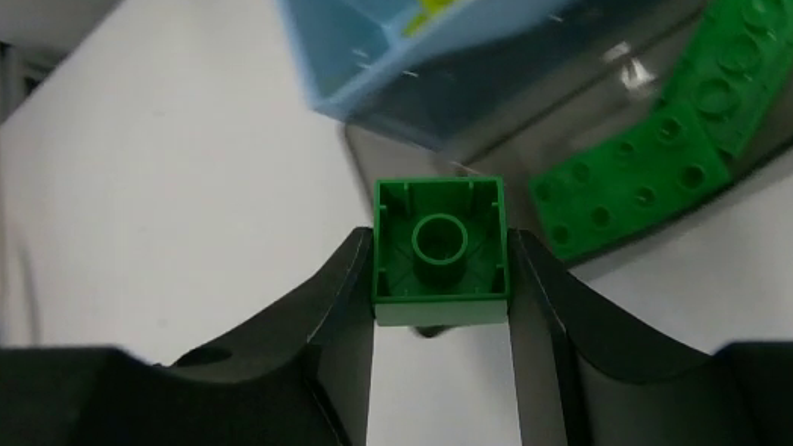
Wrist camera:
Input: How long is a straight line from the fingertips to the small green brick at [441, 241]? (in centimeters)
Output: 0.3
